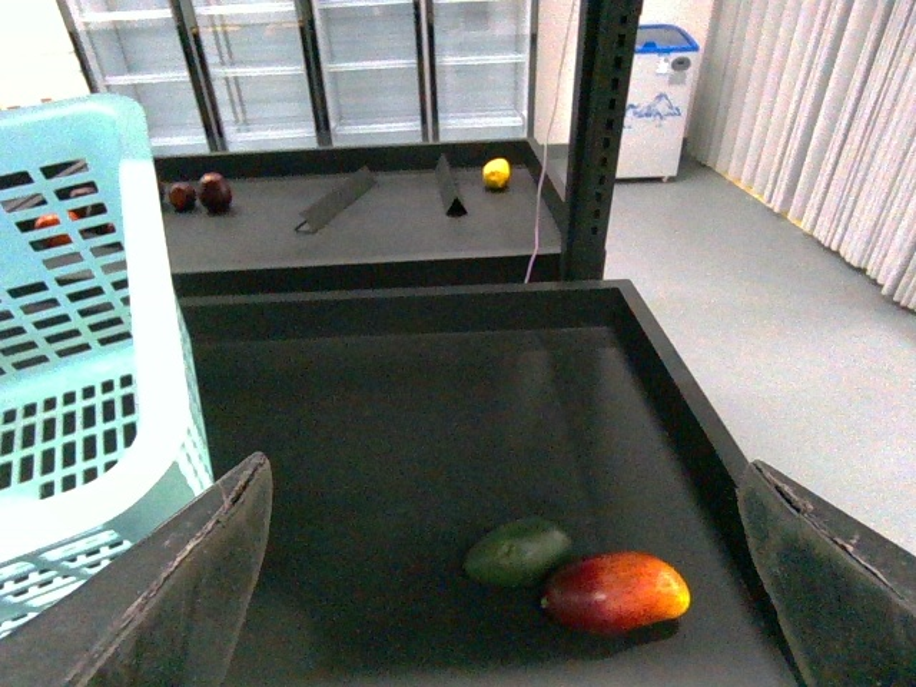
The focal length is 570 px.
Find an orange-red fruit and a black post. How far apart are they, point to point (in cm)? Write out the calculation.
Orange-red fruit: at (627, 590), depth ≈ 46.2 cm
Black post: at (608, 22), depth ≈ 68.1 cm
Gap in the image plane ≈ 59.3 cm
Depth gap = 68.1 − 46.2 = 21.9 cm
Distance = √(gap in the image plane² + depth gap²) = √(59.3² + 21.9²) = 63.2 cm
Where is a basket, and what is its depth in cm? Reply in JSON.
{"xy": [103, 444], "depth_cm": 40.4}
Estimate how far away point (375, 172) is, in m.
1.549
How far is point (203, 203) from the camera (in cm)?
134.1
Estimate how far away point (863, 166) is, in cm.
238.1
